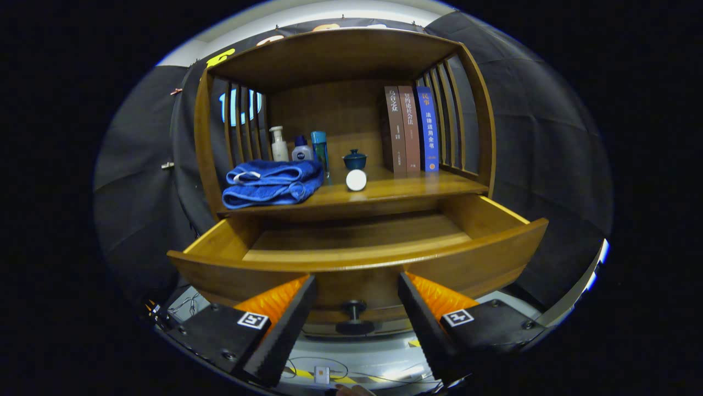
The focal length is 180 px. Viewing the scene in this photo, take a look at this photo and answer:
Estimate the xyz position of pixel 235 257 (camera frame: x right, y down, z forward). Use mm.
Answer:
(-250, 124, 301)

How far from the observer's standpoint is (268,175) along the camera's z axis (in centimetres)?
30.5

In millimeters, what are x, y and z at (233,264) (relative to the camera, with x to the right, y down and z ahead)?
(-123, 69, 142)

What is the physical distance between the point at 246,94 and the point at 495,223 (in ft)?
2.365

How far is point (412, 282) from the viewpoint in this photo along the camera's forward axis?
12.2cm

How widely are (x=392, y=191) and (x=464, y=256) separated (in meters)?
0.187

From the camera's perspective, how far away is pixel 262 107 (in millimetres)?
485

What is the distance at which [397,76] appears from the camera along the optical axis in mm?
448

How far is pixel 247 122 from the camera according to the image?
39.5 cm

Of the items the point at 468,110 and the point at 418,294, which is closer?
the point at 418,294

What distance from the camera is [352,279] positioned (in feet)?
0.468

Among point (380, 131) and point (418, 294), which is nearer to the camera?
point (418, 294)

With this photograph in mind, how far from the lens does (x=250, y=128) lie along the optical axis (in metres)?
0.406

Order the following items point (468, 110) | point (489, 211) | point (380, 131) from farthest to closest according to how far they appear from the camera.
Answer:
point (468, 110)
point (380, 131)
point (489, 211)

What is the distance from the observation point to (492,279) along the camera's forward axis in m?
0.158

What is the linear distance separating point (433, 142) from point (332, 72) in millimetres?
396

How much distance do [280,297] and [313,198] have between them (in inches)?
9.02
